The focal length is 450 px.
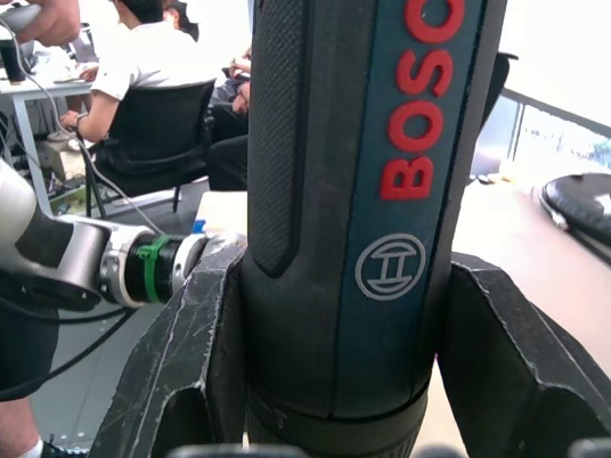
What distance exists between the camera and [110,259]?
1.161 ft

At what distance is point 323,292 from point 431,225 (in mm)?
19

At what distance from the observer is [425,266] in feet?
0.230

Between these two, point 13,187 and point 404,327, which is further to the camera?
point 13,187

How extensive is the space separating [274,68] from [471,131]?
29 mm

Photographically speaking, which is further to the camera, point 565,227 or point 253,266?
point 565,227

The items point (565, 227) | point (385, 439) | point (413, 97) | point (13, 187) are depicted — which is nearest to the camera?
point (413, 97)

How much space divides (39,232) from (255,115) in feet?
1.095

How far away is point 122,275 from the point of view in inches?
13.82

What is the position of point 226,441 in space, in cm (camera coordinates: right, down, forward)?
(-1.1, 3.0, 6.4)

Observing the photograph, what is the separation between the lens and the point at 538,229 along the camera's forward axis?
65.5 cm

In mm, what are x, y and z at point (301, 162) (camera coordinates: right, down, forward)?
(0, -9, 62)

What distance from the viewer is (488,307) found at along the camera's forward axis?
0.069 meters

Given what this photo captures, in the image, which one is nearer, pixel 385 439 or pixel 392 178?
pixel 392 178

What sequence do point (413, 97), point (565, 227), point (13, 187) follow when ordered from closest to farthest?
1. point (413, 97)
2. point (13, 187)
3. point (565, 227)

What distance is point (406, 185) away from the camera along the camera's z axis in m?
0.062

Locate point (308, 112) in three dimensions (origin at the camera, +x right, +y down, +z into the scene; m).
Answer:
(0.001, -0.016, 0.059)

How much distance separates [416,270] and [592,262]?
61.2 cm

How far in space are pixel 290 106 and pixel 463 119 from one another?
0.024 m

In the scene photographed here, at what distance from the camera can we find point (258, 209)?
0.070 meters

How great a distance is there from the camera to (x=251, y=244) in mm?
75

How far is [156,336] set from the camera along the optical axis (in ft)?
0.217
